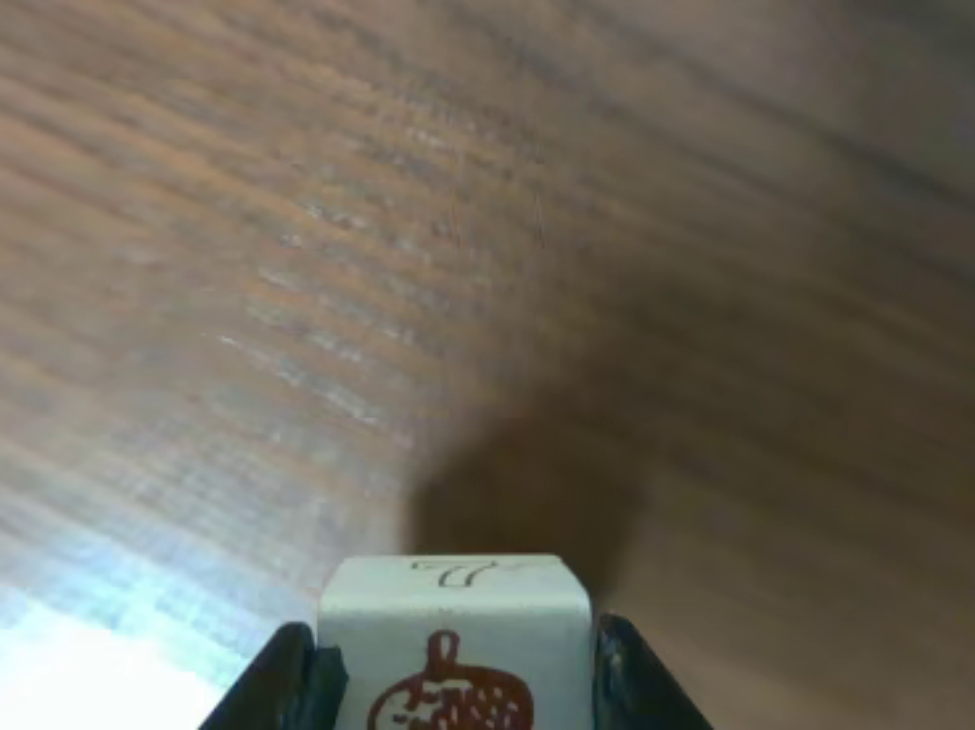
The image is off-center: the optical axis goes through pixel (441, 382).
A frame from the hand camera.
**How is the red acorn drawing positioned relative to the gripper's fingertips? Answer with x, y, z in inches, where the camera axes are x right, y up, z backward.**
[0.1, 0.0, 0.1]

